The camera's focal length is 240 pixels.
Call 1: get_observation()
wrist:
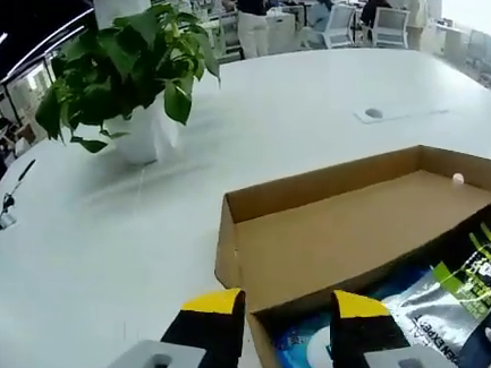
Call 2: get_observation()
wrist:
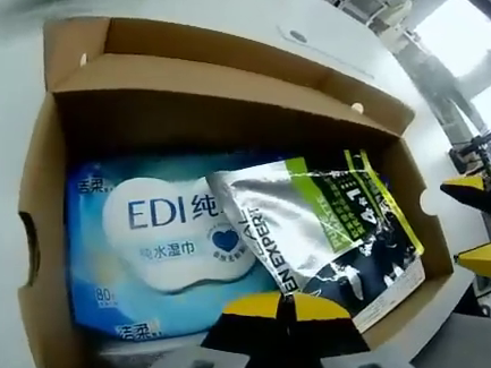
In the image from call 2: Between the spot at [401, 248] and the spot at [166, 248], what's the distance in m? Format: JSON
{"result_m": 0.170}

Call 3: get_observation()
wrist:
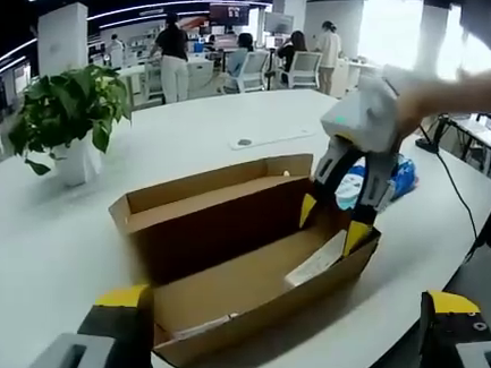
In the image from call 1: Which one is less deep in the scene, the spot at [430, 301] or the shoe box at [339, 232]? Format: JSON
{"result": "spot at [430, 301]"}

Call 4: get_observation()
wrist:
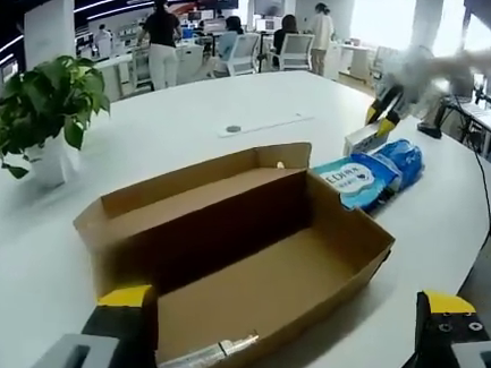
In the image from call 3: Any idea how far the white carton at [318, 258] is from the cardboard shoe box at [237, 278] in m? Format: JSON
{"result_m": 0.122}

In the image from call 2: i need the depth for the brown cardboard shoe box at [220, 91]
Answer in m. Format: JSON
{"result_m": 0.134}

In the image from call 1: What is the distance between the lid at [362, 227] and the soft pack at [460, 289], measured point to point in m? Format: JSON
{"result_m": 0.120}

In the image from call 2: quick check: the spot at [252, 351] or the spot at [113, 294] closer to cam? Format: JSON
{"result": "spot at [252, 351]"}

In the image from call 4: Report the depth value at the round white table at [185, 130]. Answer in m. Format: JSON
{"result_m": 0.627}

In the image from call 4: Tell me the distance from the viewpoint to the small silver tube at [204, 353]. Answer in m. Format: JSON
{"result_m": 0.187}

